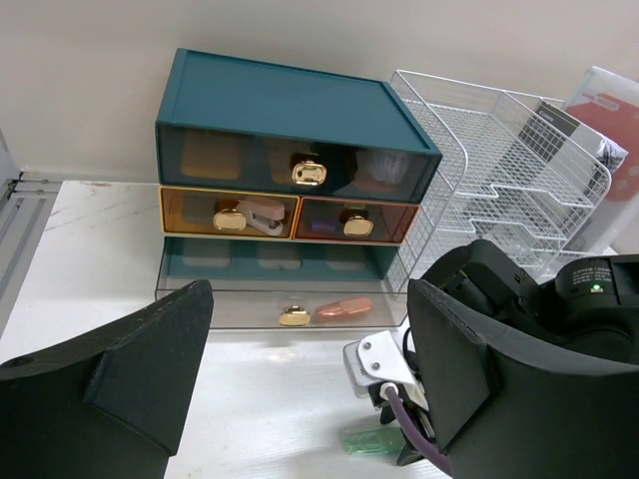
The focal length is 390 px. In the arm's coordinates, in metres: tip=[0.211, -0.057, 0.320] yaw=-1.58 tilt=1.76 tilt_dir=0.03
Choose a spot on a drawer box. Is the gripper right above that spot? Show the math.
Drawer box: pixel (243, 124)
Spot straight below the gripper: below the picture
Error right in the picture ≈ -0.064 m
Error up in the picture ≈ 0.299 m
Picture right, in the arm's axes = (cos(yaw), sin(yaw)) = (cos(-1.58), sin(-1.58)) = (-0.009, -1.000)
Picture up, in the arm's axes = (-sin(yaw), cos(yaw)) = (1.000, -0.009)
Move = error right × picture right + error up × picture up = -0.064 × (-0.009, -1.000) + 0.299 × (1.000, -0.009) = (0.300, 0.061) m
New position = tip + move = (0.211, -0.057) + (0.300, 0.061) = (0.511, 0.004) m
Length of the move = √(0.300² + 0.061²) = 0.306 m
Lined up (within 0.02 m)? 0.306 ≥ 0.02, so no
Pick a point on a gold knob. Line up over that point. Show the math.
Gold knob: pixel (230, 219)
Spot straight below the gripper: below the picture
Error right in the picture ≈ -0.067 m
Error up in the picture ≈ 0.272 m
Picture right, in the arm's axes = (cos(yaw), sin(yaw)) = (cos(-1.58), sin(-1.58)) = (-0.009, -1.000)
Picture up, in the arm's axes = (-sin(yaw), cos(yaw)) = (1.000, -0.009)
Move = error right × picture right + error up × picture up = -0.067 × (-0.009, -1.000) + 0.272 × (1.000, -0.009) = (0.273, 0.065) m
New position = tip + move = (0.211, -0.057) + (0.273, 0.065) = (0.484, 0.008) m
Length of the move = √(0.273² + 0.065²) = 0.281 m
Lined up before the move (within 0.02 m)? 0.281 ≥ 0.02, so no
